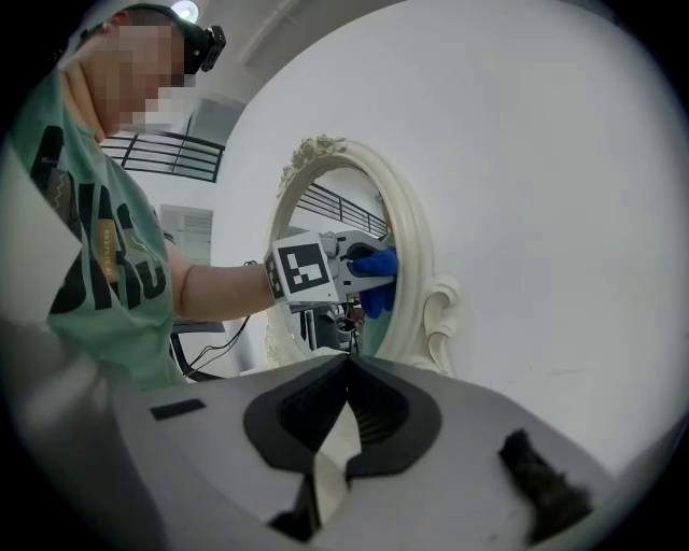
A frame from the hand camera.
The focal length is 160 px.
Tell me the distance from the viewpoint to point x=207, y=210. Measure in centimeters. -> 188.4
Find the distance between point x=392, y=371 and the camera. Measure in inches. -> 3.1
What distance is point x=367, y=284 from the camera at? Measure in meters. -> 0.252
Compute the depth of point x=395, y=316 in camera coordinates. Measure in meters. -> 0.257
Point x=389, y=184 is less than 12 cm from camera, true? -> No
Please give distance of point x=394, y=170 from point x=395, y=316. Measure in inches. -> 10.0
